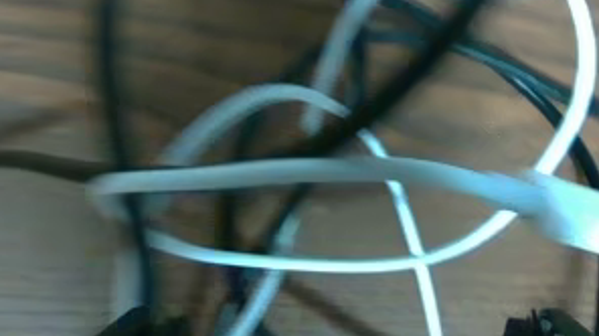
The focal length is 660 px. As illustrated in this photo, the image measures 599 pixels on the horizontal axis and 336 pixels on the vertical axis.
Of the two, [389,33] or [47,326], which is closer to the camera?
[47,326]

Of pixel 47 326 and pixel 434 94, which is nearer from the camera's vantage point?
pixel 47 326

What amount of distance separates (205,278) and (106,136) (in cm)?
5.0

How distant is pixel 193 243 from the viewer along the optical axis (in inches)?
7.58

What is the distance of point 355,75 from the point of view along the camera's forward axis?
0.204 m

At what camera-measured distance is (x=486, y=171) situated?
0.674 feet

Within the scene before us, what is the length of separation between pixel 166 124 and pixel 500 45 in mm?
110

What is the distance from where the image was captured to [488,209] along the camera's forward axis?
0.670 feet

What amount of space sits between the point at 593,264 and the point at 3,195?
17.8cm

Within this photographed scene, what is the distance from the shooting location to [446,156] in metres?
0.204

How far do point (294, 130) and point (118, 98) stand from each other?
5.2 centimetres

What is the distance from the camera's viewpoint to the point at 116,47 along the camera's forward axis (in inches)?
7.76

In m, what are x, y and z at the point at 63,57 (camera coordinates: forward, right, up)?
(0.195, -0.068, 0.032)

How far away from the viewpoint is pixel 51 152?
0.191 meters

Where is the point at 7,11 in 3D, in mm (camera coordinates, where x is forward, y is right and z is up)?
(195, -85, 46)

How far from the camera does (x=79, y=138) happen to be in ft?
0.632

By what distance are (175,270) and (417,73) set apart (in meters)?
0.095

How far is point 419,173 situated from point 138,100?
0.285 ft

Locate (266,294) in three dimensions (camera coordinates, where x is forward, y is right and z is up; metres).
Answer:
(0.193, -0.009, -0.036)

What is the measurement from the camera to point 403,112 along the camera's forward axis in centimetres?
20.5
